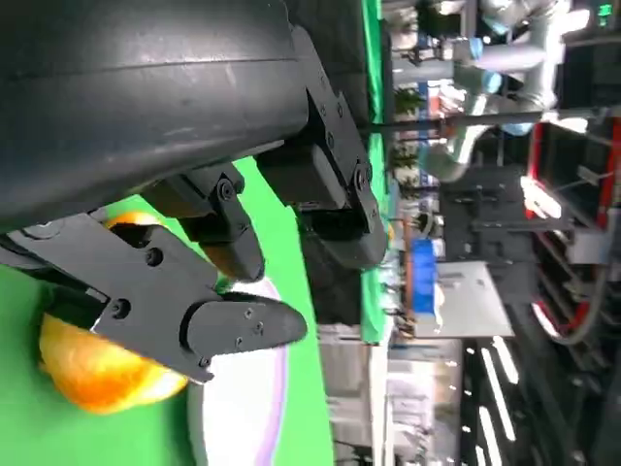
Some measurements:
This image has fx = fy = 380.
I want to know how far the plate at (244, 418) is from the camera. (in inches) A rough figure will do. 15 inches
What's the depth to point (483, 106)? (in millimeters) 1553 millimeters
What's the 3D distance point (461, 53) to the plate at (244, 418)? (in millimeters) 1514 millimeters
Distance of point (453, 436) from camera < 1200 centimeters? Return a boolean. true
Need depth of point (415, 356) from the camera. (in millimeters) 6446 millimeters
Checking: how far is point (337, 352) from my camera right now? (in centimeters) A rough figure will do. 142 centimeters
